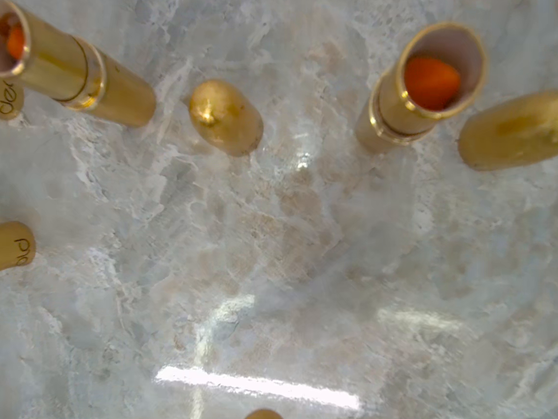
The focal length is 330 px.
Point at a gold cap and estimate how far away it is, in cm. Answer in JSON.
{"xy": [227, 120], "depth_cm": 9.7}
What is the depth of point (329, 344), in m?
0.140
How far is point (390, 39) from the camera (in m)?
0.116
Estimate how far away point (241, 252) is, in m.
0.139
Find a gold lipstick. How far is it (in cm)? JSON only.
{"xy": [23, 47], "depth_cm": 7.9}
